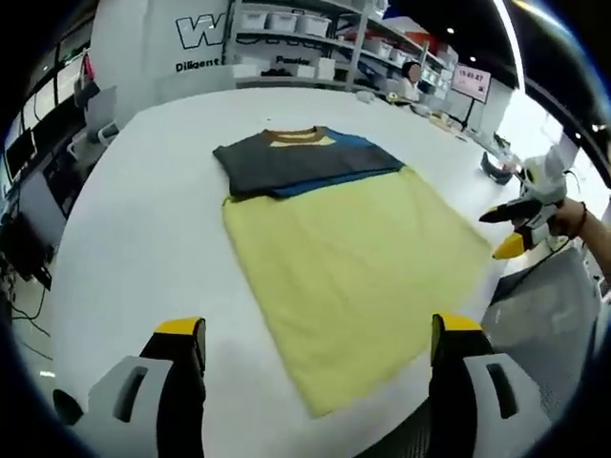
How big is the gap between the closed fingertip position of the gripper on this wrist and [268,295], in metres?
0.054

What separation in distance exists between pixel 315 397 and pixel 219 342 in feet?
0.284

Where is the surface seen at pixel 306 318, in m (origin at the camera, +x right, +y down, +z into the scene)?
(-0.003, 0.075, 0.157)

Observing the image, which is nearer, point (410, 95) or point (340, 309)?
point (340, 309)

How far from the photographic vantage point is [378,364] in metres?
0.134

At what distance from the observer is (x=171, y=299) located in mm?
144

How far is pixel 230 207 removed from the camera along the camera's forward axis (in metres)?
0.227

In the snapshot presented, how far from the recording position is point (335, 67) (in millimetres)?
2288

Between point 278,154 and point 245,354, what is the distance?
0.966ft

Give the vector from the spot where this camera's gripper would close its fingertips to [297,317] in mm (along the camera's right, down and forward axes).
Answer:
(-8, 23, 32)

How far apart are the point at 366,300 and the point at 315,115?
54.5 cm

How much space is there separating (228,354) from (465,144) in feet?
4.759

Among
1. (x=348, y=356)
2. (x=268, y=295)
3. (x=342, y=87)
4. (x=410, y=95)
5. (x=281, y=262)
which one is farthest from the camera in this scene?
(x=342, y=87)

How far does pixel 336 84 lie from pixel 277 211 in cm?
258.2

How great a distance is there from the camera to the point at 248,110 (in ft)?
1.701

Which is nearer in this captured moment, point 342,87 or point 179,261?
point 179,261

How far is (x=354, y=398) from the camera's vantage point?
114 mm

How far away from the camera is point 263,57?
1.859 meters

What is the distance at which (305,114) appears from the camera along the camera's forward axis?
21.07 inches

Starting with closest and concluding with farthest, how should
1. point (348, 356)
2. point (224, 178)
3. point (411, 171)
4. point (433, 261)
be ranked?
point (348, 356) < point (433, 261) < point (224, 178) < point (411, 171)

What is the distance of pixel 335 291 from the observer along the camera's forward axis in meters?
0.178

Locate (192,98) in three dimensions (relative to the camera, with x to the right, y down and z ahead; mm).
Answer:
(-523, -577, 649)

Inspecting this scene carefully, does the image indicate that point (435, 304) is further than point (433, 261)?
No

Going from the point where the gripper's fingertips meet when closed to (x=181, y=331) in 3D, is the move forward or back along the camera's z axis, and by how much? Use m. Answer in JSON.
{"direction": "back", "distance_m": 0.047}

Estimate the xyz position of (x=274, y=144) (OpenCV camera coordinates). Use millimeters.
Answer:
(-66, -155, 349)

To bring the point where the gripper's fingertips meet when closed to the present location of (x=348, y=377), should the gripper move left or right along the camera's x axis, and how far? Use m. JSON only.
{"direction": "right", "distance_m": 0.033}

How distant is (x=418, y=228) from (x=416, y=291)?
0.340ft
